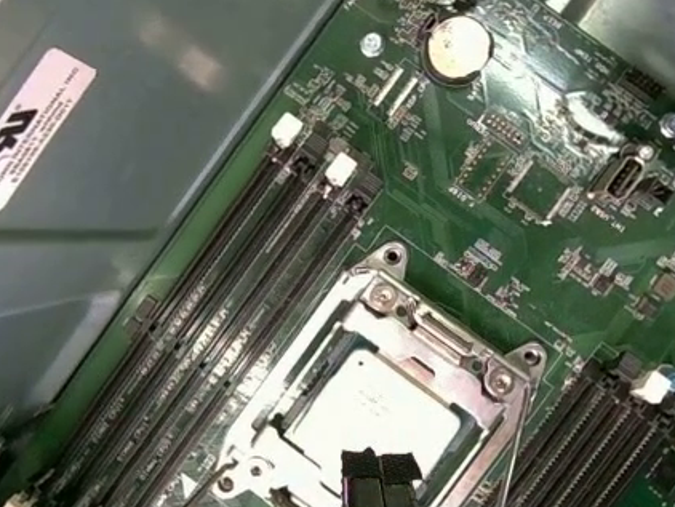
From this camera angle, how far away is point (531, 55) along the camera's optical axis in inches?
8.02

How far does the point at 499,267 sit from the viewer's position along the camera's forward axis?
207 mm

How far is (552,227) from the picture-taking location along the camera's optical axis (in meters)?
0.205

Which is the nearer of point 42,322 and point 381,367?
point 42,322

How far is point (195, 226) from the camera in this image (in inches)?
8.28

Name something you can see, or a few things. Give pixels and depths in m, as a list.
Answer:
- cpu cover (488, 363): 0.202 m

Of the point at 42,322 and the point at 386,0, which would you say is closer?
the point at 42,322

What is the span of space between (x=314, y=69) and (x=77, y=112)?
109 millimetres

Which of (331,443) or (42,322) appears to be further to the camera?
(331,443)

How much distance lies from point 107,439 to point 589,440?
158 mm

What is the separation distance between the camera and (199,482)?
213 mm

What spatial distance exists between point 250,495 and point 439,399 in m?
0.071

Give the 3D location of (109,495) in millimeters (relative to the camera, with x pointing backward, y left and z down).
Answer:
(-212, 76, 80)

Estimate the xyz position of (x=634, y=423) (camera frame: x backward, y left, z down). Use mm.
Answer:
(-201, -94, 54)

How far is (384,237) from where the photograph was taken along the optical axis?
0.208 m

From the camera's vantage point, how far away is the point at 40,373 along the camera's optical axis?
0.205 m

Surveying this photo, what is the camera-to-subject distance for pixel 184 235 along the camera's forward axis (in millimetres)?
210

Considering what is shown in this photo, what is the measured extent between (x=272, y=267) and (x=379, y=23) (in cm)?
8.8
